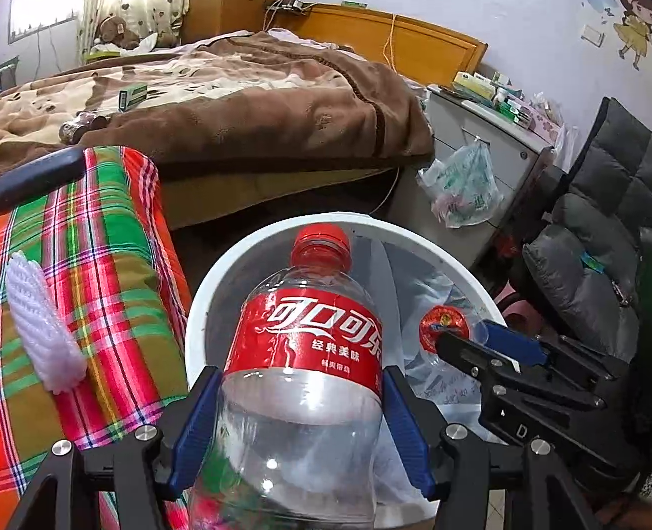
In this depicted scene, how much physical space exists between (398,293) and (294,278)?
0.201 metres

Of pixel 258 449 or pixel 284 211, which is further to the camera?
pixel 284 211

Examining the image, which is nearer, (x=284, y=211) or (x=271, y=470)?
(x=271, y=470)

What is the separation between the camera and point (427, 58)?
1.039 meters

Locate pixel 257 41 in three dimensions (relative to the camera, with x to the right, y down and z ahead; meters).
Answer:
(-0.333, -1.211, 1.307)

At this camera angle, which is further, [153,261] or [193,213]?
[193,213]

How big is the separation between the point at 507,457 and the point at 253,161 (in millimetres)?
657

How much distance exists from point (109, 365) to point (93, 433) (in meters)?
0.040

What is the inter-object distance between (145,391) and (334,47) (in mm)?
1621

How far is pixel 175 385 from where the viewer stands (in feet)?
0.461

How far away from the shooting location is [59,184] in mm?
234

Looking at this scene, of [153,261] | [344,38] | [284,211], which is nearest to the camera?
[153,261]

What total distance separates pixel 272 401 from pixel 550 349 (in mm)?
176

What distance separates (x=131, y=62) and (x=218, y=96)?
3.232 ft

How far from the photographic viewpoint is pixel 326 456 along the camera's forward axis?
0.075 metres

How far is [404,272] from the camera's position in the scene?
28.5cm

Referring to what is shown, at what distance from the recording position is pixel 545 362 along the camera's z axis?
149 mm

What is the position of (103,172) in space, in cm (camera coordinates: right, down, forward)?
(-24.1, -10.9, 26.3)

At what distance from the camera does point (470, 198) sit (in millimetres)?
806

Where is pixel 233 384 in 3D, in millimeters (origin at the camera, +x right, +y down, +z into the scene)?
(-29, 38, 90)

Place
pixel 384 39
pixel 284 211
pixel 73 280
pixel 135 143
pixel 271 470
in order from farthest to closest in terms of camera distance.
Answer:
pixel 384 39 → pixel 284 211 → pixel 135 143 → pixel 73 280 → pixel 271 470

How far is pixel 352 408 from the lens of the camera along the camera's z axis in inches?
3.40

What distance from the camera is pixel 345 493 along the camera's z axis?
0.230 ft
